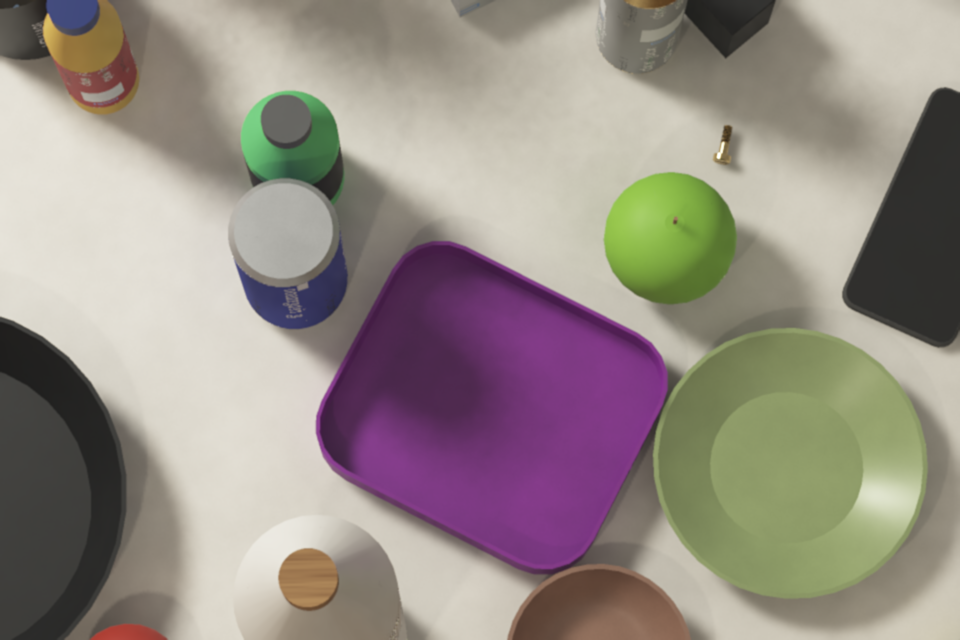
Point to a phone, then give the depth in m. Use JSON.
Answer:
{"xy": [917, 235], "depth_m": 1.756}

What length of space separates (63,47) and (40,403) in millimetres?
226

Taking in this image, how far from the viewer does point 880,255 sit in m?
1.753

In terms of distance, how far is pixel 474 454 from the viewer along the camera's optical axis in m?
1.729

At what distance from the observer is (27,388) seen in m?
1.735

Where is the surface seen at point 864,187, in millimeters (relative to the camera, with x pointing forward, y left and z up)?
(1771, -244, 84)

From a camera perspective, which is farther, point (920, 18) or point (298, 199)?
point (920, 18)

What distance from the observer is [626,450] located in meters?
1.730

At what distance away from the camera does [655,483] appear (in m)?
1.728

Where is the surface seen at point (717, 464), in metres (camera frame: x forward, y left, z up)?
(1.727, -0.147, -0.090)

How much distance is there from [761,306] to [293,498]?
317 millimetres

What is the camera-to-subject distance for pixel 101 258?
69.22 inches

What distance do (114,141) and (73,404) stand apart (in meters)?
0.177

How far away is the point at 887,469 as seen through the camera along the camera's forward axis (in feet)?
5.643

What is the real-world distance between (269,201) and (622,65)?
26.8 centimetres

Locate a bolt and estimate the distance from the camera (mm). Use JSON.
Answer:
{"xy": [724, 147], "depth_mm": 1768}

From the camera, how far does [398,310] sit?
5.737 ft
